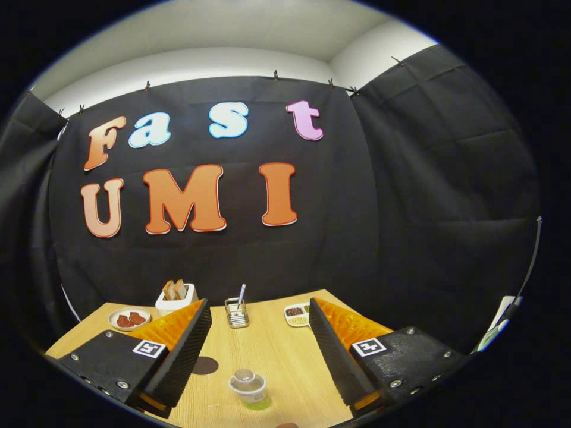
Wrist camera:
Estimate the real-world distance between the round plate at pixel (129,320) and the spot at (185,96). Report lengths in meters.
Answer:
Close to 1.223 m.
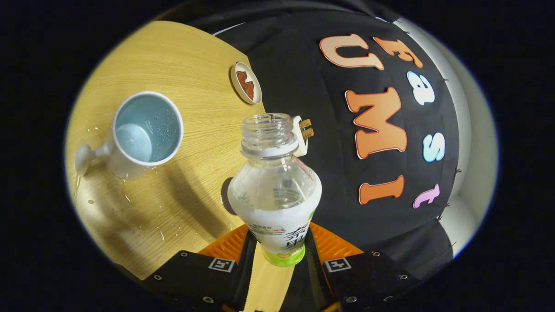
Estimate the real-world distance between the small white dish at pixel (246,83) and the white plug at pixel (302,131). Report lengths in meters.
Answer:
Close to 0.344 m.
